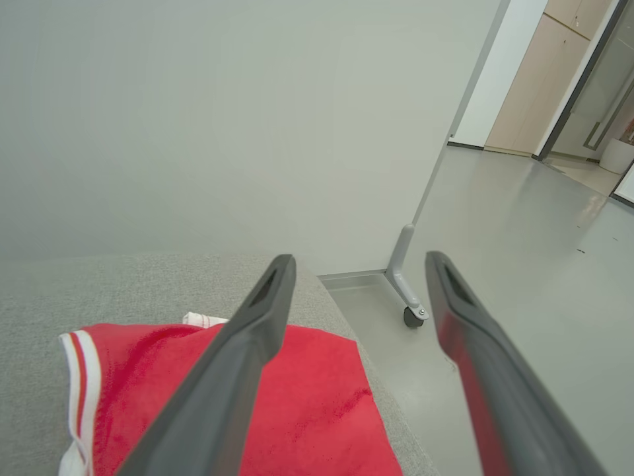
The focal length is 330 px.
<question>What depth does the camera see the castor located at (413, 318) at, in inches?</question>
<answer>Looks like 34.4in.</answer>
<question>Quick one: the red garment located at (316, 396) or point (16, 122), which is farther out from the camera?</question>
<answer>That would be point (16, 122).</answer>
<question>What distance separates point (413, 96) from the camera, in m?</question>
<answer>The depth is 0.692m.</answer>
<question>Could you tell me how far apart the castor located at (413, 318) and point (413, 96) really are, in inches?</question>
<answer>The distance is about 22.1in.</answer>
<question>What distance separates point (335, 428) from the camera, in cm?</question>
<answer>It's 22.3cm away.</answer>
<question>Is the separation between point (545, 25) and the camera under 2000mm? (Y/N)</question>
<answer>N</answer>
